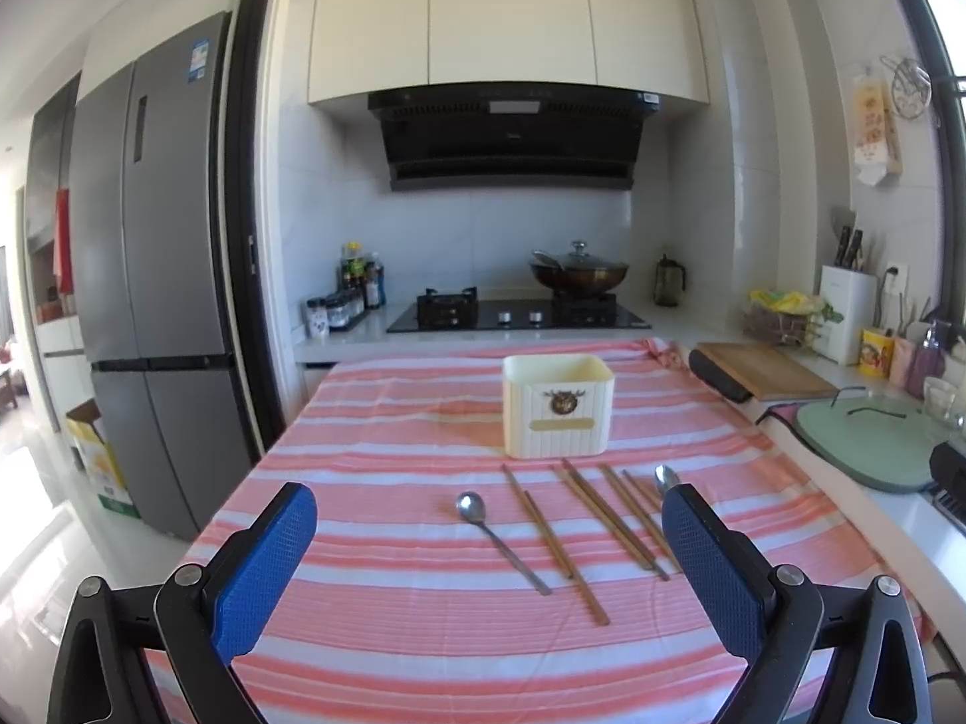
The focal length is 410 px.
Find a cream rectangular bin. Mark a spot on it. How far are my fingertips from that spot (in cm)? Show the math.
Where the fingertips would meet: at (487, 476), depth ≈ 13.1 cm
Cream rectangular bin: at (559, 395), depth ≈ 57.9 cm
Forward = object depth - fingertip depth = 57.9 - 13.1 = 44.8 cm
Right of the fingertips ≈ 10.2 cm
Down from the fingertips ≈ 0.3 cm
Total distance = √(forward² + right² + down²) = √(44.8² + 10.2² + 0.3²) = 45.9 cm
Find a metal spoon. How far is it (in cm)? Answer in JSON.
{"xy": [471, 504], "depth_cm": 48.8}
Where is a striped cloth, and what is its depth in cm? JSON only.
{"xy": [404, 629], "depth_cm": 32.3}
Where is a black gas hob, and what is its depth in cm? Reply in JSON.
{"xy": [437, 312], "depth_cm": 125.3}
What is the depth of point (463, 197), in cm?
146.6
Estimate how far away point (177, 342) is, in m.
0.982
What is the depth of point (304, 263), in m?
1.110
